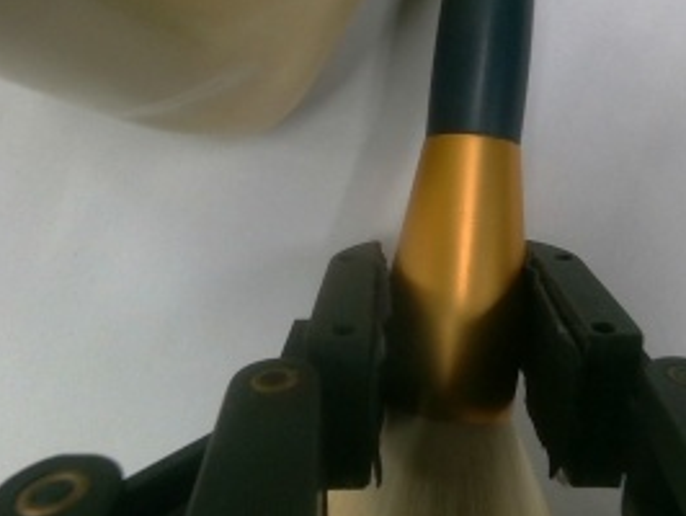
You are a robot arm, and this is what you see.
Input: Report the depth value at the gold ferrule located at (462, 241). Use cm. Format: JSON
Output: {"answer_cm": 8.0}
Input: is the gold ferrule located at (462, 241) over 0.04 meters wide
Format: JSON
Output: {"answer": false}
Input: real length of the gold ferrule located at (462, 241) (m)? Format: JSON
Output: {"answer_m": 0.041}
